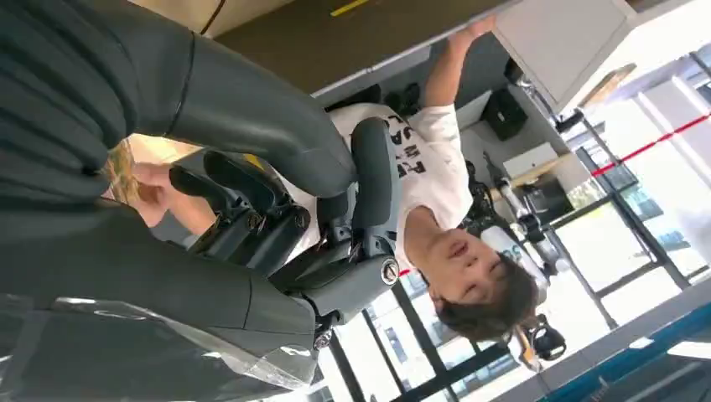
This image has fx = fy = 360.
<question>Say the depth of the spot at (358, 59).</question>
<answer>Approx. 32.4 cm</answer>
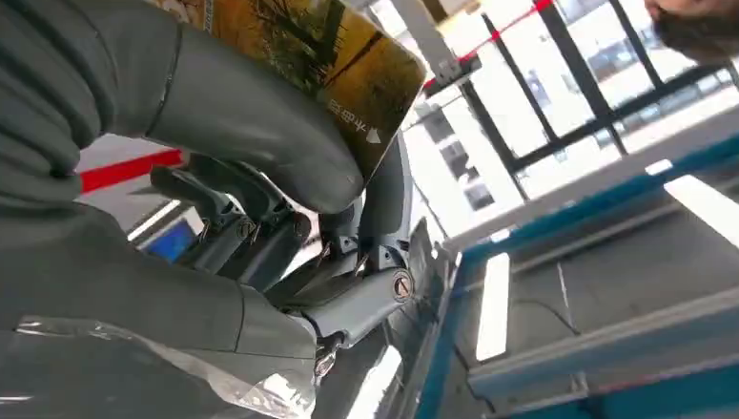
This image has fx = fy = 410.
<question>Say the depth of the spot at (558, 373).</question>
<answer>Approx. 212.5 cm</answer>
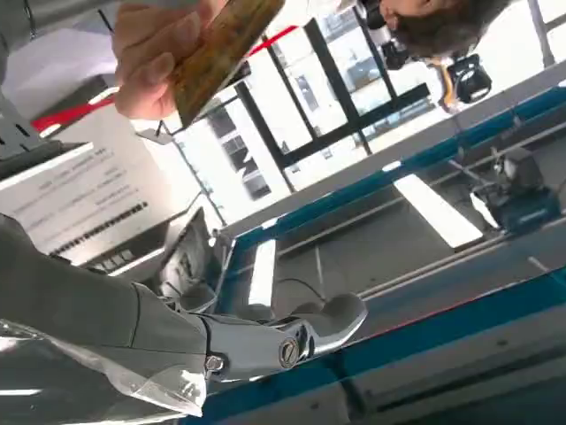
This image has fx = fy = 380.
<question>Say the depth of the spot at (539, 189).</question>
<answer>Approx. 192.2 cm</answer>
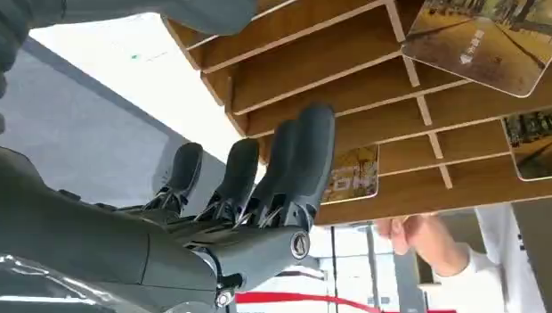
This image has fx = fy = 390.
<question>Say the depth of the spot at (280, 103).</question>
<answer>Approx. 22.6 cm</answer>
